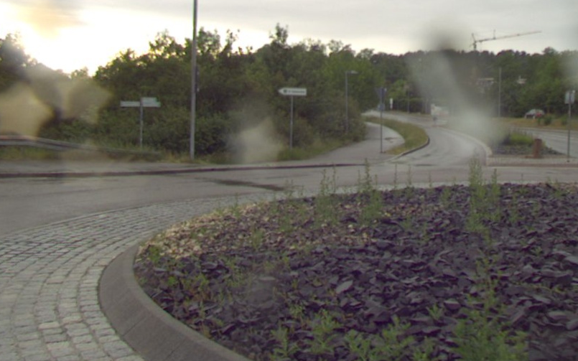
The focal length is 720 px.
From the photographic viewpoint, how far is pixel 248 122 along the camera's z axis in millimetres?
34557

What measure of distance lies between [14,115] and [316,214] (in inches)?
1057

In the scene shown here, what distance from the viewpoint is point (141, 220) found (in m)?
11.8

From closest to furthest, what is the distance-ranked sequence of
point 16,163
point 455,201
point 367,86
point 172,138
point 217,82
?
1. point 455,201
2. point 16,163
3. point 172,138
4. point 217,82
5. point 367,86

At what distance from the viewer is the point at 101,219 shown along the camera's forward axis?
1170 centimetres

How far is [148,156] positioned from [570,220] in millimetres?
19541

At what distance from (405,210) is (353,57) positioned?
61.2m

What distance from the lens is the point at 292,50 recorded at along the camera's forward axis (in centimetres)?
4822

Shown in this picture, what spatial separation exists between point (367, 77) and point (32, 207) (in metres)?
58.6

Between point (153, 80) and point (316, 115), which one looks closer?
point (153, 80)

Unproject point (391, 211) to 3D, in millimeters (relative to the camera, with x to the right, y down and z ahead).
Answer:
(1432, 410, 10033)

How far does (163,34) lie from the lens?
3908 cm

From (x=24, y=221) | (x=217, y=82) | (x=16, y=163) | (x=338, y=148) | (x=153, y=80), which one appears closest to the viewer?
(x=24, y=221)

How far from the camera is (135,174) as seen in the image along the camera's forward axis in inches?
884

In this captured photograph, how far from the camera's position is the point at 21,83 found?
1285 inches

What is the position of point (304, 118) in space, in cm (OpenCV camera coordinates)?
(94, -373, 4370)

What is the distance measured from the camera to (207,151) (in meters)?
33.1

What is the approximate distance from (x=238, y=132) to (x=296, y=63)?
52.7ft

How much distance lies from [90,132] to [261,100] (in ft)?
29.5

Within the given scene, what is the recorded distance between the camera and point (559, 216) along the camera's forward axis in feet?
26.9

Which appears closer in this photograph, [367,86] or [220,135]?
[220,135]

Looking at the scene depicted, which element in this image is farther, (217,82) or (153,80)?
(153,80)

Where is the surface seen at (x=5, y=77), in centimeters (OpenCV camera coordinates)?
(-1297, -461, 3319)
